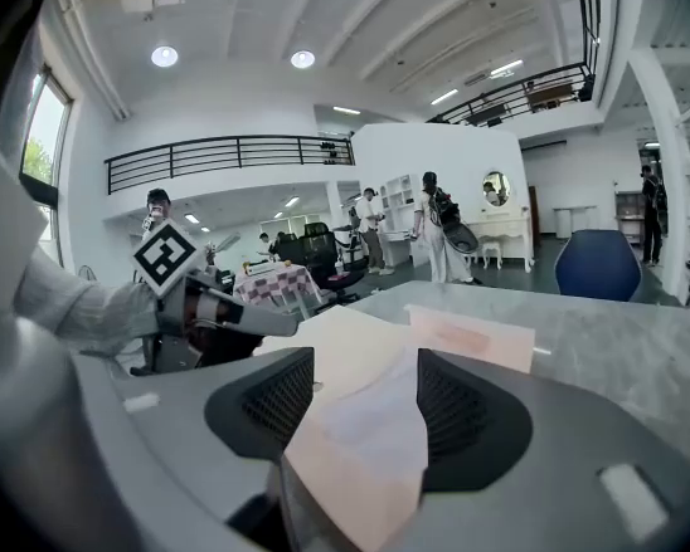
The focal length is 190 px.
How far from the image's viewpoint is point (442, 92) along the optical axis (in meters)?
4.820

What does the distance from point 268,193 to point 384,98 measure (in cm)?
536.5

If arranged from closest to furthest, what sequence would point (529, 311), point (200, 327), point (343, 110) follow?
1. point (200, 327)
2. point (529, 311)
3. point (343, 110)

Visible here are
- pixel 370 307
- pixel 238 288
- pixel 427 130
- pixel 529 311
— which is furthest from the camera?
pixel 427 130

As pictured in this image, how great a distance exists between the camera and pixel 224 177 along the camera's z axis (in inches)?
133.69

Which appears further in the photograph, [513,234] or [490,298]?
[513,234]

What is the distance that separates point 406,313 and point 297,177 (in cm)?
459.7

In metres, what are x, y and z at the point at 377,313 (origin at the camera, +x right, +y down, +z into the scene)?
(0.091, 0.110, 0.541)

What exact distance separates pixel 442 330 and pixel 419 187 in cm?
387.5

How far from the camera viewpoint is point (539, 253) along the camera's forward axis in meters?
2.358

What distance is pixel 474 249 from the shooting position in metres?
1.699

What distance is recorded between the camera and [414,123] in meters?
2.968

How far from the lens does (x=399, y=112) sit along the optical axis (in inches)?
216.27

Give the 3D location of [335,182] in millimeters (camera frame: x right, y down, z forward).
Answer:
(-279, -2440, 4658)

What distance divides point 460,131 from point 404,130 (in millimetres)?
1262

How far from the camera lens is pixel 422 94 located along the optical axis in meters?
5.112

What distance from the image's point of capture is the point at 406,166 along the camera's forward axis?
3.501 metres

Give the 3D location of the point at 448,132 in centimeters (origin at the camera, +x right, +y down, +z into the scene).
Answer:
(180.6, -252.9, 252.4)

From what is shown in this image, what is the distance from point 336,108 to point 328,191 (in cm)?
332.6

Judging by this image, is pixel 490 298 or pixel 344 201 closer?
pixel 490 298

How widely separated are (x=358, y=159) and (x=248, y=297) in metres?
4.699

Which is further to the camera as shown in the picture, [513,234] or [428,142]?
[428,142]

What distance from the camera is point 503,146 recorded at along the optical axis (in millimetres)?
1941
